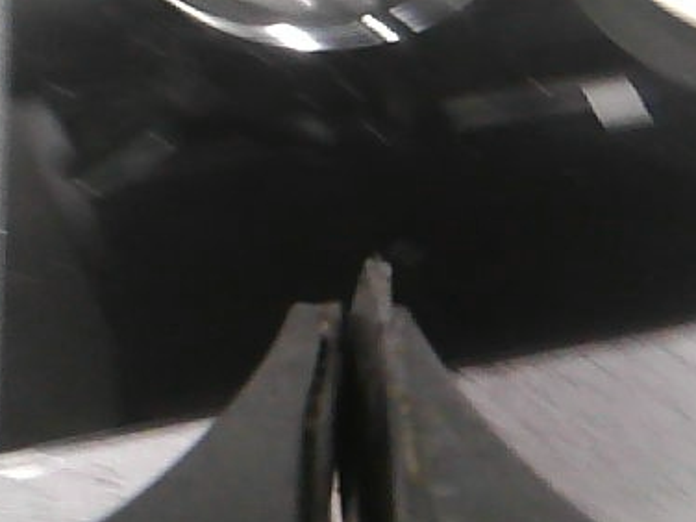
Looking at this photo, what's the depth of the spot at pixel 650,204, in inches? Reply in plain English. Its depth is about 13.3 inches.
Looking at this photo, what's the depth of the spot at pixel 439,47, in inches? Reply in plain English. Its depth is about 15.0 inches.
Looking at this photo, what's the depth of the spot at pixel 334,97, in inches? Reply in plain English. Its depth is about 14.4 inches.
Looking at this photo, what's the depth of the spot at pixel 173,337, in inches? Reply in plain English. Its depth is about 12.3 inches.
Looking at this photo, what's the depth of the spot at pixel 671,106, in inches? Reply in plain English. Its depth is about 14.3 inches.
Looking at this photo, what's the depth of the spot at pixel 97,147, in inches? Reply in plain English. Its depth is about 14.0 inches.
